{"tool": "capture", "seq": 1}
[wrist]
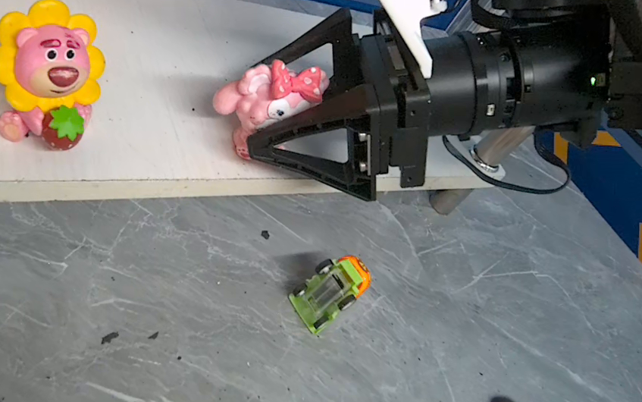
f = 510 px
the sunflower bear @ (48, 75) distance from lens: 224mm
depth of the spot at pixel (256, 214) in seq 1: 400mm
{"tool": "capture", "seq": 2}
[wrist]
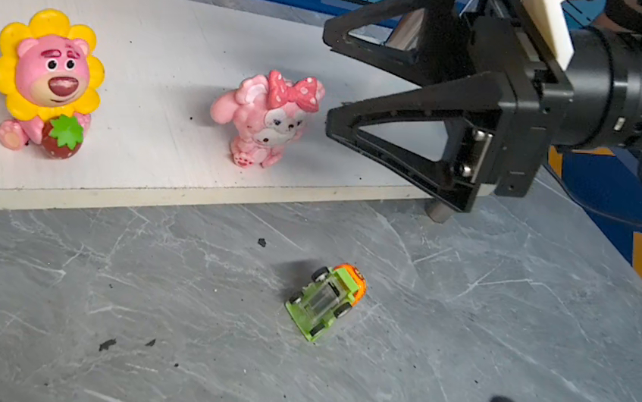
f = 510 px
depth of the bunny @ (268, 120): 302mm
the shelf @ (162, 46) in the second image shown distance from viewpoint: 365mm
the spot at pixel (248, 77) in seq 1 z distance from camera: 287mm
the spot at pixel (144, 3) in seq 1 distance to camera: 373mm
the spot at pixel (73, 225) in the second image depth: 314mm
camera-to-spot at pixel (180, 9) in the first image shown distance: 393mm
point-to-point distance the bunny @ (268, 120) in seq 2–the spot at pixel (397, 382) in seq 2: 203mm
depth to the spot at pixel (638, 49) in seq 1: 283mm
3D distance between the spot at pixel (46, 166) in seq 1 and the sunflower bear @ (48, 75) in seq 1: 47mm
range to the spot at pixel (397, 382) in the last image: 391mm
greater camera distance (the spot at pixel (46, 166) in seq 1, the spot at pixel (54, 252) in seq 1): the spot at pixel (54, 252) in seq 1
